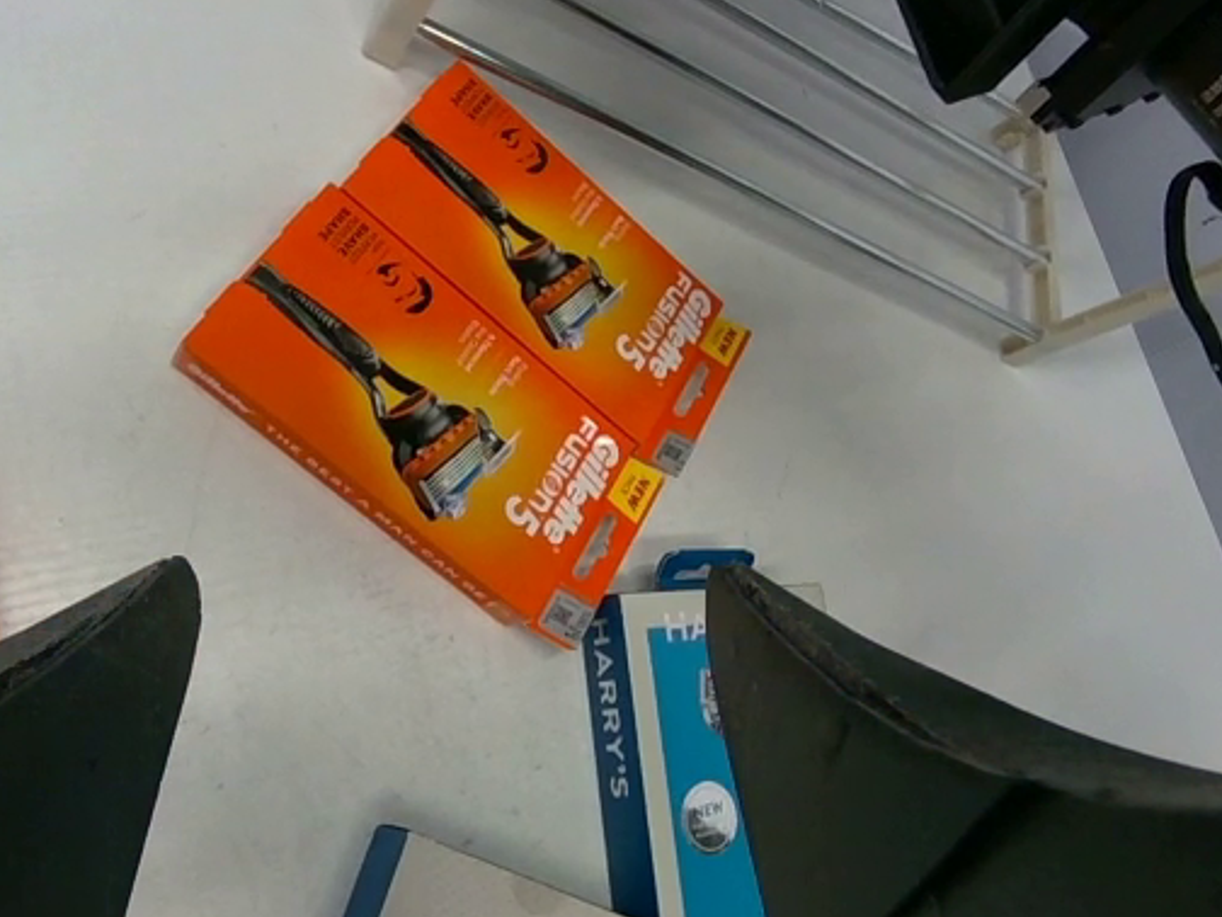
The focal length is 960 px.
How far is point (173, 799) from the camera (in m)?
0.334
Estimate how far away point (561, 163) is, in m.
0.453
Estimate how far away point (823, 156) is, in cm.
57.6
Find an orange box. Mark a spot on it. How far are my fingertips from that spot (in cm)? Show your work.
Where the fingertips would meet: at (455, 579), depth ≈ 14.9 cm
Orange box: at (343, 348), depth ≈ 37.8 cm
Forward = object depth - fingertip depth = 37.8 - 14.9 = 22.9 cm
Right of the fingertips ≈ -5.2 cm
Down from the fingertips ≈ -6.5 cm
Straight-line distance = √(forward² + right² + down²) = √(22.9² + (-5.2)² + (-6.5)²) = 24.4 cm
